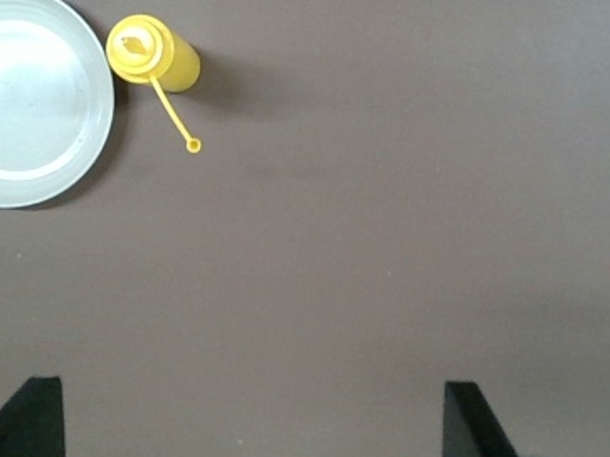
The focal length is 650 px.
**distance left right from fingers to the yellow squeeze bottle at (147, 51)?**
9 cm to the left.

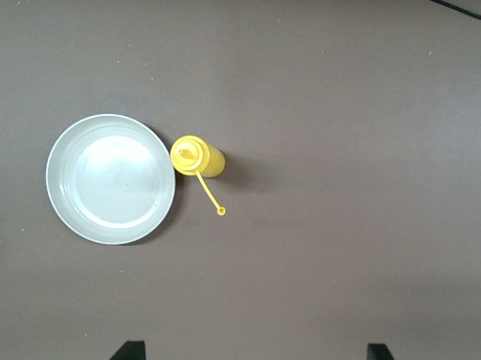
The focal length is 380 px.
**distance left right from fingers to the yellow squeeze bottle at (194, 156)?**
9 cm to the left.

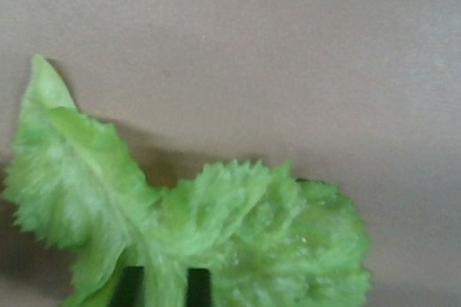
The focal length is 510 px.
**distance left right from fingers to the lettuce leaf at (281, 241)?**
4 cm to the right.

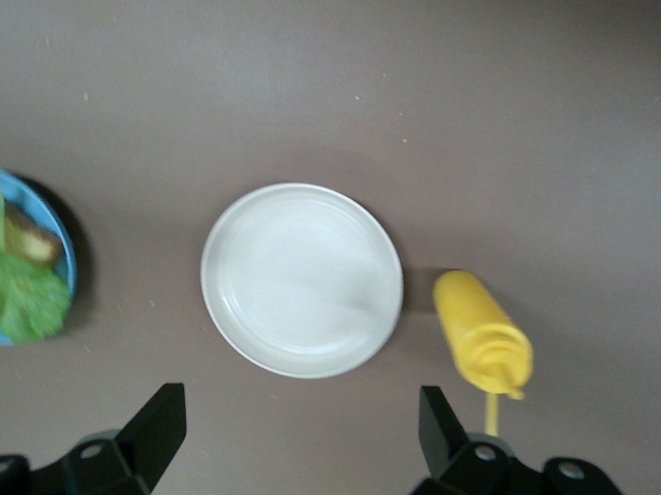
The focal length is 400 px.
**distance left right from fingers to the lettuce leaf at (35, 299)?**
31 cm to the left.

